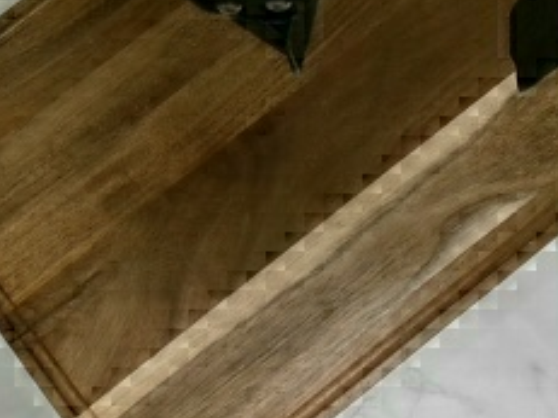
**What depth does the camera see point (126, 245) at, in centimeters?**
Approximately 43.7cm.

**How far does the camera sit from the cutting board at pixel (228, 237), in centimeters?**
Approximately 43.6cm.

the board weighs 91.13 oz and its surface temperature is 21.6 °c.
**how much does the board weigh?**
the board weighs 91.13 oz.

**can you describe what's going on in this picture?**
a brown wooden cutting board with a groove near its edges fills most of the view, with a lighter streak running diagonally across it. it's lying on a pale, marble-look surface, and two dark gripper fingers poke in from the top. there's nothing sitting on the part of the board we can see.

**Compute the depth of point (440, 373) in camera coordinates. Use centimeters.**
Approximately 43.0cm.

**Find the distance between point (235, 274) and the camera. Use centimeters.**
Approximately 43.3cm.

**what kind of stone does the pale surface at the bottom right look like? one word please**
marble

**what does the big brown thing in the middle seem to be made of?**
it looks like it's made of wood.

